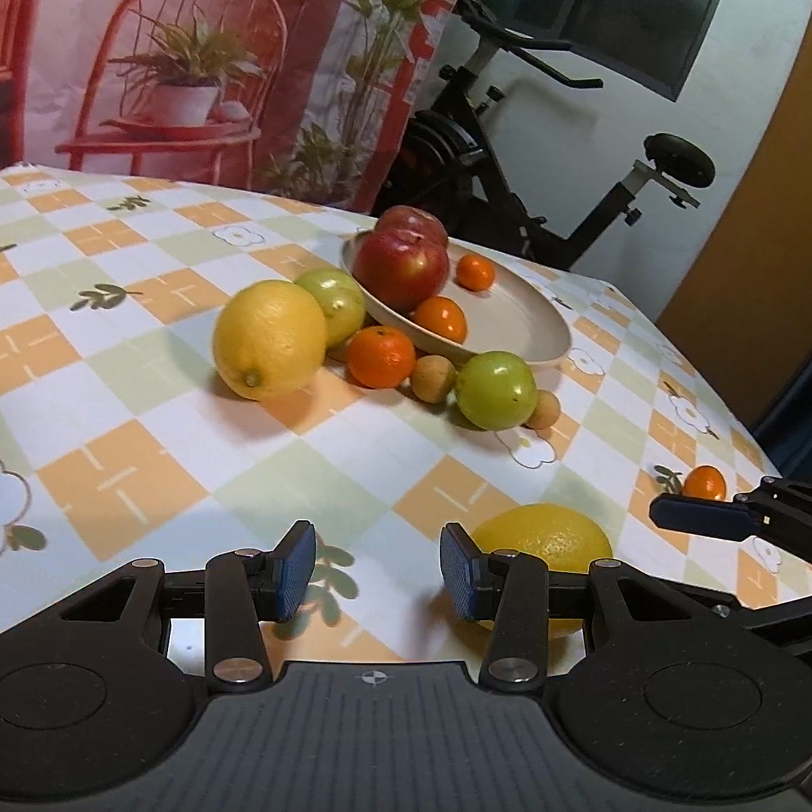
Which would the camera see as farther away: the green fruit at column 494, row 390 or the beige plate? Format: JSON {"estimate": "beige plate"}
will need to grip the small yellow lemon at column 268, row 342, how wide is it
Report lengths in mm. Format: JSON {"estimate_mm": 55}
